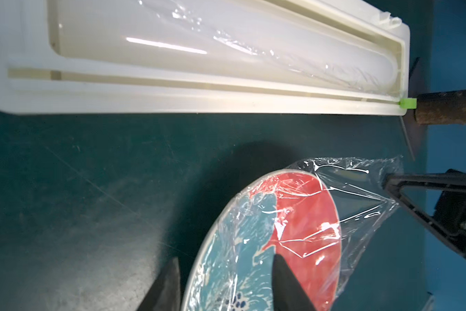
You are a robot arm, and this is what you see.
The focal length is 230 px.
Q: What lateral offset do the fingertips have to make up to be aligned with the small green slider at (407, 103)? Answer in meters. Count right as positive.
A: 0.191
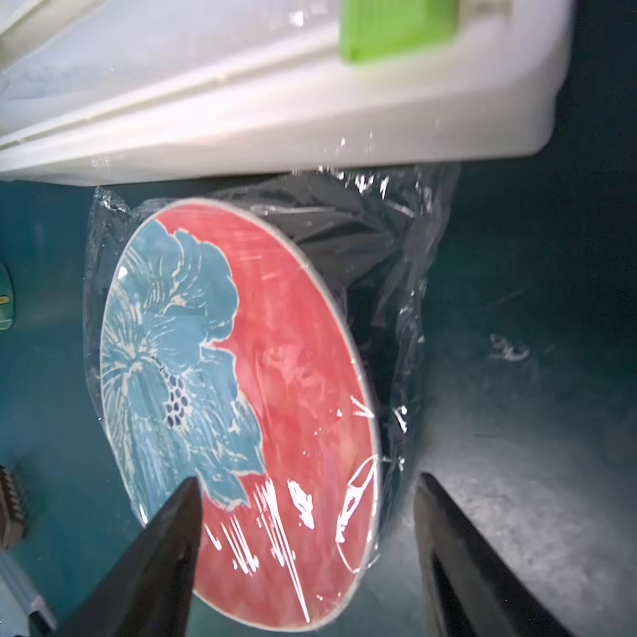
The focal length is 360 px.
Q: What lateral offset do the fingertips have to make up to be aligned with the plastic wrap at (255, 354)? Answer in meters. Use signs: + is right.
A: -0.022
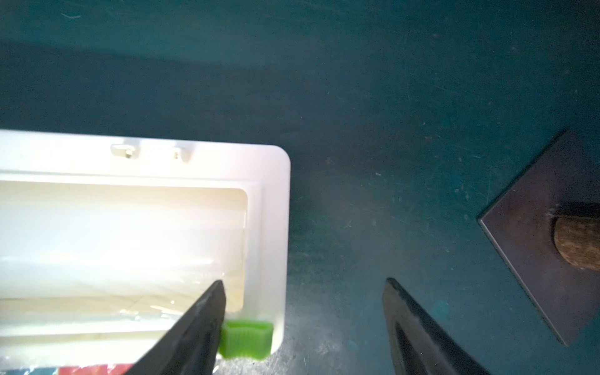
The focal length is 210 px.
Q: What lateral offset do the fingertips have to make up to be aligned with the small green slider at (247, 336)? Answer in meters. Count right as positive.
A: -0.021
